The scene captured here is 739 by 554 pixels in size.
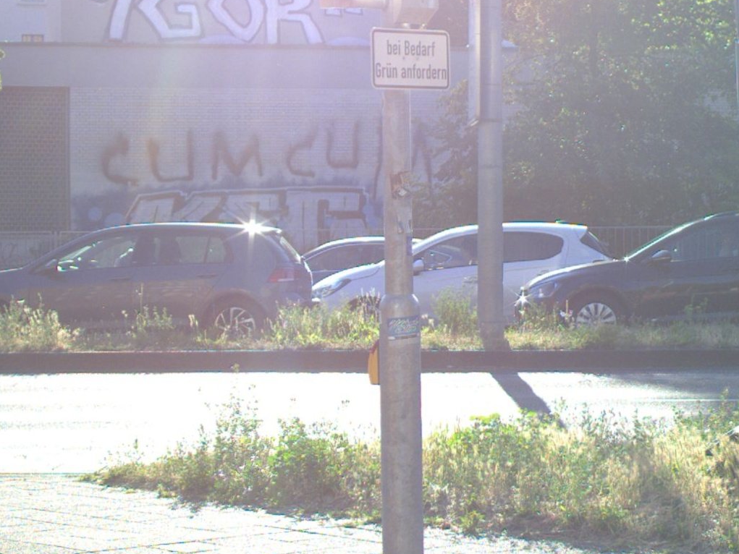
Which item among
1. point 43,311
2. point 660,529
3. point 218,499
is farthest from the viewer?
point 43,311

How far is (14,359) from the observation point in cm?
2303

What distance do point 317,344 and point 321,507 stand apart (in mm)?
10123

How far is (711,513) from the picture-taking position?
11494 millimetres

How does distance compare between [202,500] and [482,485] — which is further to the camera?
[202,500]

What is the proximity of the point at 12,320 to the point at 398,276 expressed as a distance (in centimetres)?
681

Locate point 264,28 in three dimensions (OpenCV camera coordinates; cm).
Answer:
(-220, -518, 5211)

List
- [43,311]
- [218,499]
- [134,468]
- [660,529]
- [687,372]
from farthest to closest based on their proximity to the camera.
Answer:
[43,311], [687,372], [134,468], [218,499], [660,529]

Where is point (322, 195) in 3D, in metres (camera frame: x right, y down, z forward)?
(-0.97, -1.66, 50.85)

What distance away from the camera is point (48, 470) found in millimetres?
15422

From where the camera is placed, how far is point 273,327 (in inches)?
1028

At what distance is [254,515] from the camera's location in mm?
12786

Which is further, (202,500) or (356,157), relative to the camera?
(356,157)

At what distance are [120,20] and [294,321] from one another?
2626cm

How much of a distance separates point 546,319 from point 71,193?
30.9 m

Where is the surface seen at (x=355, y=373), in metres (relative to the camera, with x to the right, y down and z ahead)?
(-0.12, 0.86, 22.25)

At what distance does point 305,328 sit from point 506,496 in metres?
11.6

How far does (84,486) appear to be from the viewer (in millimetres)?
14490

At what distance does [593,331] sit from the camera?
23.6 metres

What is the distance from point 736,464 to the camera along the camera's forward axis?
12558mm

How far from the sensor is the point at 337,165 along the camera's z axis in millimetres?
50805

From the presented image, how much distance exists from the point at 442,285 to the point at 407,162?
70.8ft
